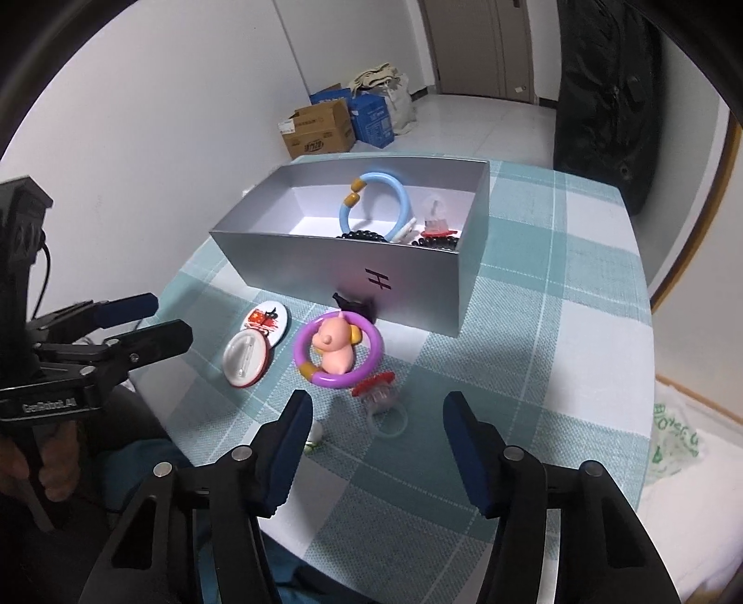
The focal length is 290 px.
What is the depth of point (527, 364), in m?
0.14
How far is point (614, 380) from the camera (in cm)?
11.9
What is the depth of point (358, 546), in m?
0.10
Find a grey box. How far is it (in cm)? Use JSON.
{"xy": [277, 238], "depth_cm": 14.9}
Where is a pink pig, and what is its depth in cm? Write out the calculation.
Location: (331, 340)
Edges: (318, 351), (351, 339)
Span in pixels = sqrt((351 - 318)**2 + (351 - 339)**2) = 35 px
Physical span ~ 2.0 cm
Distance from the camera = focal length * physical span / span in pixels = 290 * 2.0 / 35 = 16.6 cm
